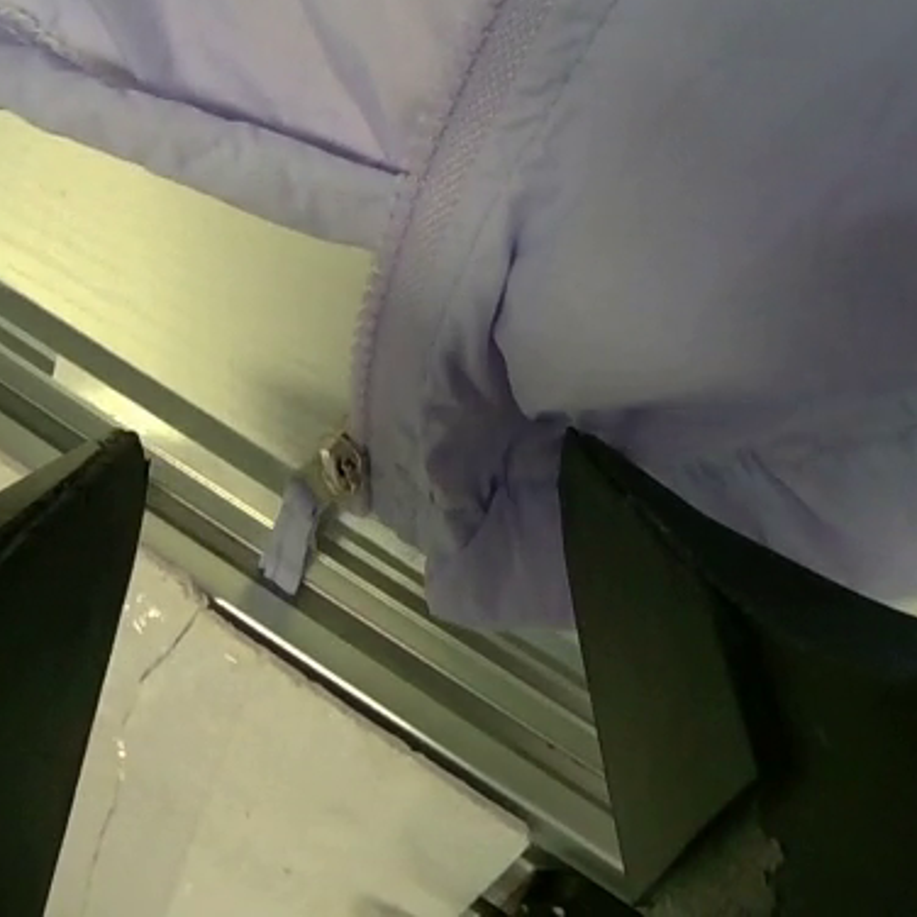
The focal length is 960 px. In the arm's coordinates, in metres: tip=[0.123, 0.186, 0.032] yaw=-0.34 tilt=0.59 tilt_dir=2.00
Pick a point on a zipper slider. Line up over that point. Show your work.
Zipper slider: at (337, 471)
Going straight down, the gripper lands at: (383, 416)
Error right in the image ≈ -0.012 m
Error up in the image ≈ -0.019 m
Image right, in the arm's axes = (cos(yaw), sin(yaw)) = (cos(-0.34), sin(-0.34)) = (0.943, -0.333)
Image up, in the arm's axes = (-sin(yaw), cos(yaw)) = (0.333, 0.943)
Move = error right · image right + error up · image up = -0.012 · (0.943, -0.333) + (-0.019) · (0.333, 0.943) = (-0.018, -0.014) m
Goal = tip + move = (0.123, 0.186) + (-0.018, -0.014) = (0.105, 0.172) m
Distance to move = √((-0.018)² + (-0.014)²) = 0.023 m
Already lined up (within 0.02 m)? 0.023 ≥ 0.02, so no
